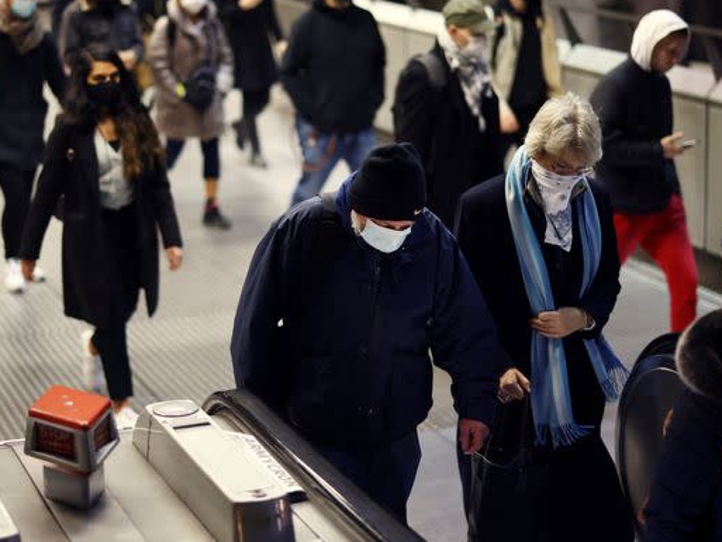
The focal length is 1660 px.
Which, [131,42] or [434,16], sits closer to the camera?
[131,42]

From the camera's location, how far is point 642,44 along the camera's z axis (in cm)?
707

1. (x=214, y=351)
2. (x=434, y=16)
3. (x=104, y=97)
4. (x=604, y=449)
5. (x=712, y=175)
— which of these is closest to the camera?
(x=604, y=449)

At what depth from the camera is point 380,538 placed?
10.1 ft

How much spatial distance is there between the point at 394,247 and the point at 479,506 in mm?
946

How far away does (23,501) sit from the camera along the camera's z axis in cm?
333

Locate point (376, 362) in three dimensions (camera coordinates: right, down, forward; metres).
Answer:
(0.04, 0.24, 4.36)

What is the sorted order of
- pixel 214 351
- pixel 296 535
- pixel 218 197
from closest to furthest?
pixel 296 535 < pixel 214 351 < pixel 218 197

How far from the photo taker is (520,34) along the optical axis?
9588 mm

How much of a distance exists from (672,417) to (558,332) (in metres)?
1.31

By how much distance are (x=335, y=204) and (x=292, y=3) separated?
13166 mm

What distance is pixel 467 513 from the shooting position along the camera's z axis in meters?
4.95

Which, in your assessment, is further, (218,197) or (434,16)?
(434,16)

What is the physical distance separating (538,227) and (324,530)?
177cm

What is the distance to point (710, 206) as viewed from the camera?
9.95 meters

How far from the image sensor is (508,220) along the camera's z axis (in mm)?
4804

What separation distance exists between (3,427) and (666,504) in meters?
4.39

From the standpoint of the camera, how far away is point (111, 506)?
3.30m

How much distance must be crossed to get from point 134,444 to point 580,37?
30.6 ft

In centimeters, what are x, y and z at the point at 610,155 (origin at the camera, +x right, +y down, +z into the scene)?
(110, -51, 733)

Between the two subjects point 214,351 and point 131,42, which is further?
point 131,42

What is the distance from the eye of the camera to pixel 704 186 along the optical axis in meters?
9.98

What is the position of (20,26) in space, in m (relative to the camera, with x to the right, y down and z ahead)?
(-1.81, -1.30, 8.81)
